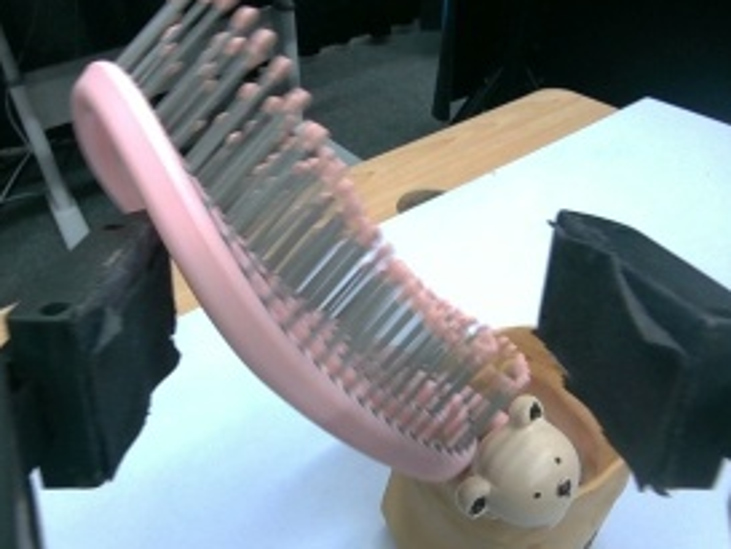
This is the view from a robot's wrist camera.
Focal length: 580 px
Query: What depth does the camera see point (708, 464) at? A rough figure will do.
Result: 8 centimeters
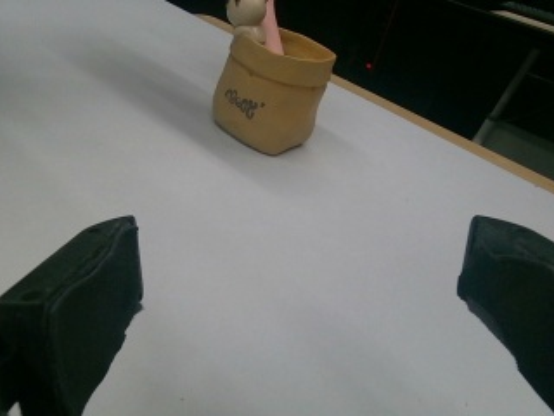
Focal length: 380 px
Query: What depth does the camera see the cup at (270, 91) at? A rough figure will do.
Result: 27 centimeters
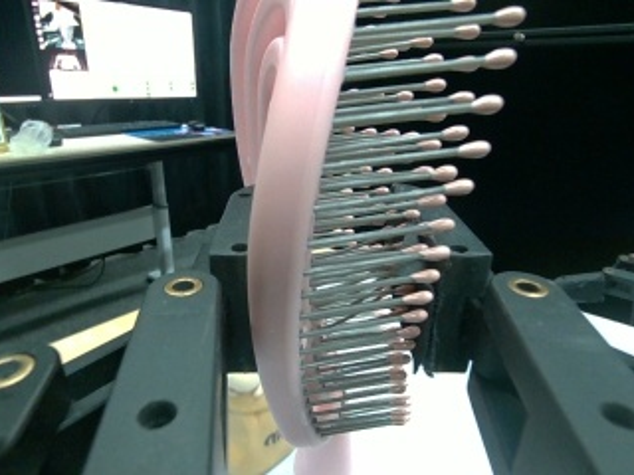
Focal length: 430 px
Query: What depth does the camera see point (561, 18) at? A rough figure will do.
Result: 107 centimeters
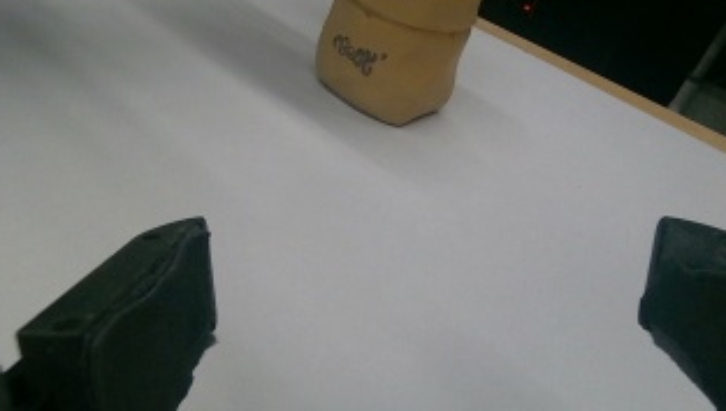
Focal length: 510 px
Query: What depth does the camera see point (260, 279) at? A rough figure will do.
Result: 19 centimeters
